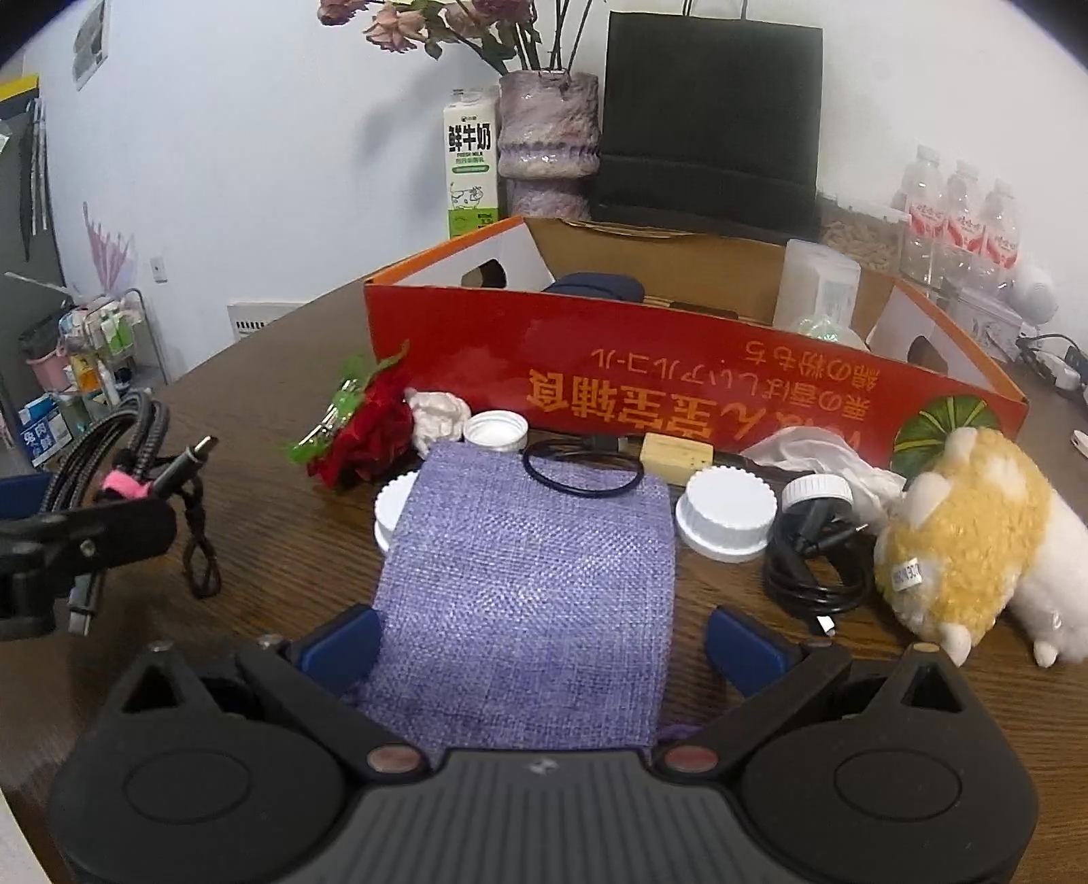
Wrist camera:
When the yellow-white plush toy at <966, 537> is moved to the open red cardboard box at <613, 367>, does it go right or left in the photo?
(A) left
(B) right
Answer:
(A) left
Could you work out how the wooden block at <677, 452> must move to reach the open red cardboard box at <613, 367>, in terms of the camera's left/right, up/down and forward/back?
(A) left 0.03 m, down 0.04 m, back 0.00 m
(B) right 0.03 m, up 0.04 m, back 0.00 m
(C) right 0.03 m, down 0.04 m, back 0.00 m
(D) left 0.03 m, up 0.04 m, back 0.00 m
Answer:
(D) left 0.03 m, up 0.04 m, back 0.00 m
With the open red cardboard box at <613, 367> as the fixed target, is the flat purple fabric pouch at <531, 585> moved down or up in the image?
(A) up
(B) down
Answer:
(A) up
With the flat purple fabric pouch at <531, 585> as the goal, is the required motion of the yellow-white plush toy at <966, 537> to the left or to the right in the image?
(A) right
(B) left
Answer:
(B) left
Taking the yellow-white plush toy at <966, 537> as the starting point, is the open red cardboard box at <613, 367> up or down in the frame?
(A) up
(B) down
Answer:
(A) up
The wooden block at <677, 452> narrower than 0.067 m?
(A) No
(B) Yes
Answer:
(B) Yes
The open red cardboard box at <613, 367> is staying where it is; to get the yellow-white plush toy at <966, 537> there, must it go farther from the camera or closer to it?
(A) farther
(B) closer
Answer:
(A) farther
